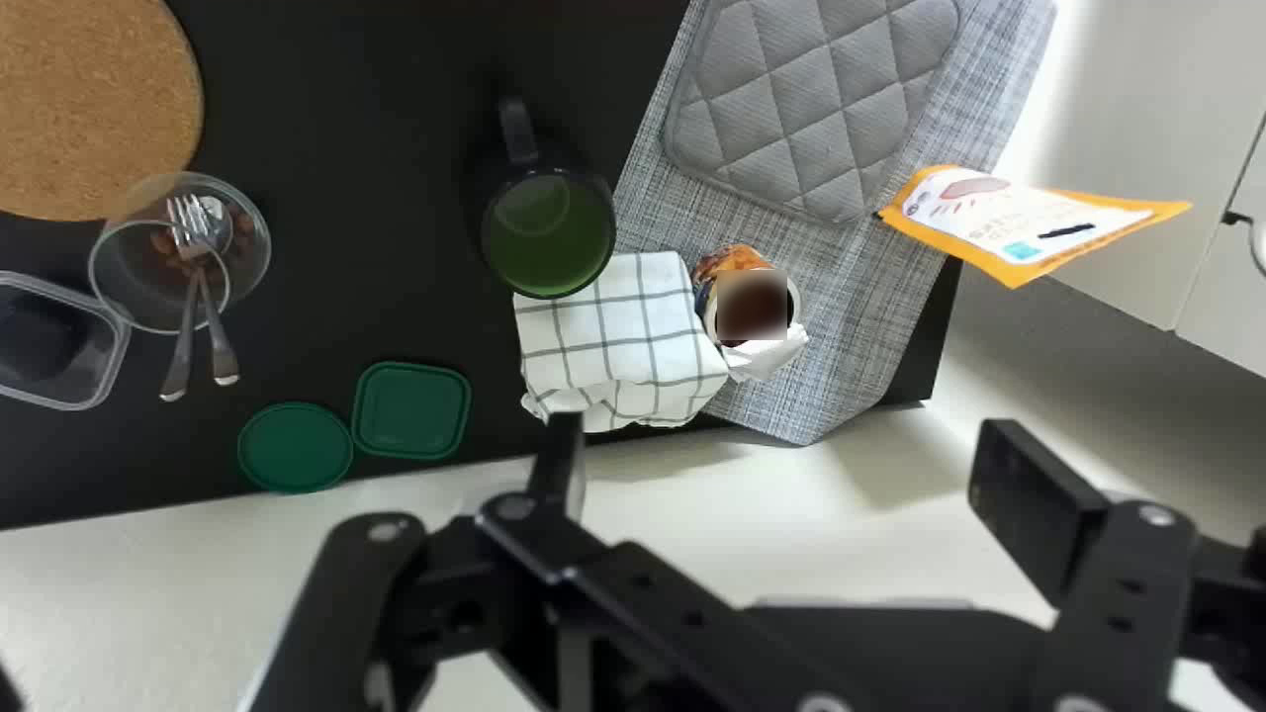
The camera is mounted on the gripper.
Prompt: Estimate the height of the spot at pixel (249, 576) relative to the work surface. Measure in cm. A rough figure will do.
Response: 8 cm.

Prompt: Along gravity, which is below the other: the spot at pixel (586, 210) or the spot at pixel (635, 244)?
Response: The spot at pixel (635, 244).

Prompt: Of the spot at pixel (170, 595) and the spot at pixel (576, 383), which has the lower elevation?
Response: The spot at pixel (576, 383).

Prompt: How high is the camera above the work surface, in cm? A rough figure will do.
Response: 56 cm.

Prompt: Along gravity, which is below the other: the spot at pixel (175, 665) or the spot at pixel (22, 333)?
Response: The spot at pixel (22, 333).

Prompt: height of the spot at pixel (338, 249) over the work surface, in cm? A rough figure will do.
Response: 0 cm.

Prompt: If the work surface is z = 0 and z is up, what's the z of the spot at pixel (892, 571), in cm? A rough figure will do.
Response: 19 cm.

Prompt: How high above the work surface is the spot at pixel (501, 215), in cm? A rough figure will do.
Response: 10 cm.

